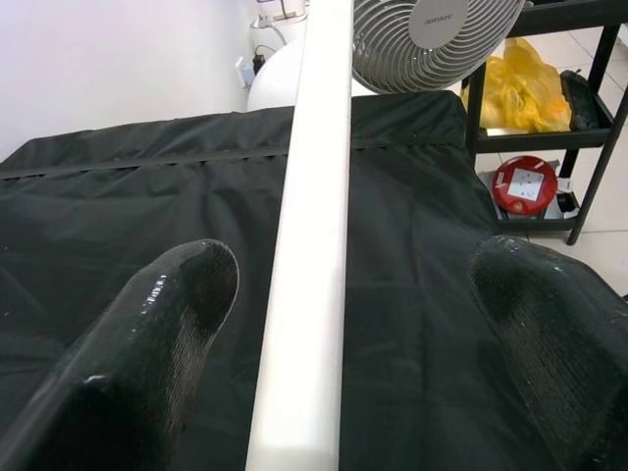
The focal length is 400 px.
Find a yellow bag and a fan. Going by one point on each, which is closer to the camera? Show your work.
Yellow bag: pixel (520, 88), depth ≈ 93.5 cm
Fan: pixel (432, 40), depth ≈ 49.0 cm
Depths: 49.0 < 93.5
Closer to the camera: fan
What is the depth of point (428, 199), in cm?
34.5
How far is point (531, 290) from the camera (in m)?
0.078
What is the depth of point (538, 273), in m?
0.077
